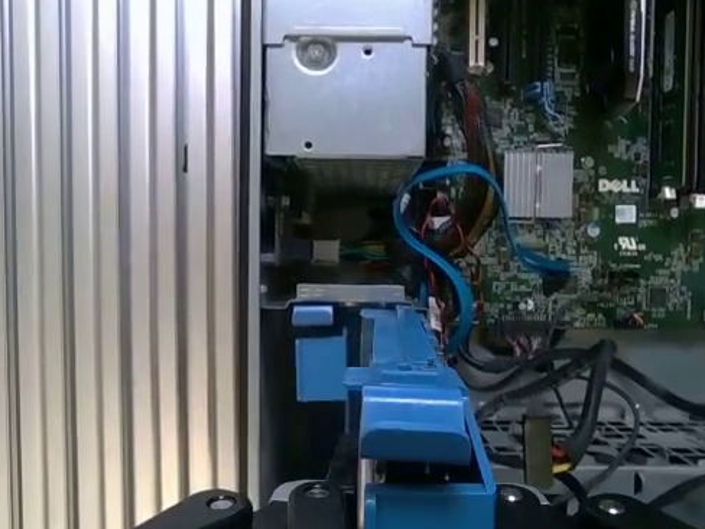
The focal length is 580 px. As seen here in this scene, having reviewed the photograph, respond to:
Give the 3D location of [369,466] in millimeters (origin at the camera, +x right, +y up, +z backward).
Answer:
(3, -40, -112)

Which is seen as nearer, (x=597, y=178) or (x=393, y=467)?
(x=393, y=467)

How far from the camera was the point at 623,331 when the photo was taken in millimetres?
381

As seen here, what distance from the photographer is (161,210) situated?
1.271ft

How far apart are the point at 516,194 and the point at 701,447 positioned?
7.12 inches

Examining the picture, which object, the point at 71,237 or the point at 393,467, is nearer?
the point at 393,467

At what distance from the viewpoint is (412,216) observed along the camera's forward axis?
329 mm

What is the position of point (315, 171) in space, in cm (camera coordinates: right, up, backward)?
(-1.6, 4.1, -25.6)

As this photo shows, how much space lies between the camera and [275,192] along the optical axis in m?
0.250

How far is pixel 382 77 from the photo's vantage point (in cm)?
22.4

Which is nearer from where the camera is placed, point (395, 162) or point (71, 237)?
point (395, 162)

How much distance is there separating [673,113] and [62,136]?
39.3 centimetres

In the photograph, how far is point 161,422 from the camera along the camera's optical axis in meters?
0.385

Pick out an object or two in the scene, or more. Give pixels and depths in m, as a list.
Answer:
- blue carrier [421,476]: 0.110 m

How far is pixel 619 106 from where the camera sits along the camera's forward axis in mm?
313

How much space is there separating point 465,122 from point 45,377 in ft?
1.048

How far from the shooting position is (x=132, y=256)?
38.6 centimetres

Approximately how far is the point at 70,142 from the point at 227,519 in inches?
13.92
